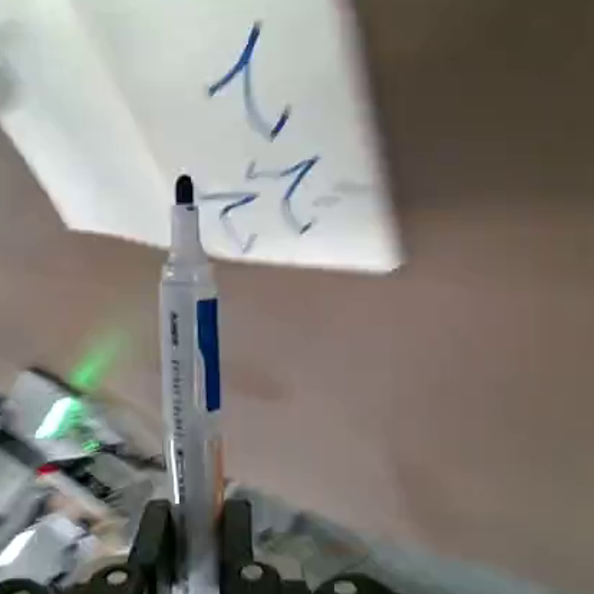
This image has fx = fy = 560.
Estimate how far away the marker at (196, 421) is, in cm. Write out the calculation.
True span ≈ 1.2 cm
Edges: (167, 423), (216, 421)
Span in the image = sqrt((216 - 167)^2 + (423 - 421)^2) = 49 px
Distance = focal length * true span / span in the image = 560 * 1.2 / 49 = 13.7 cm
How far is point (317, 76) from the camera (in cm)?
24.2
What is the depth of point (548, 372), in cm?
32.7
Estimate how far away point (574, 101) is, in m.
0.204
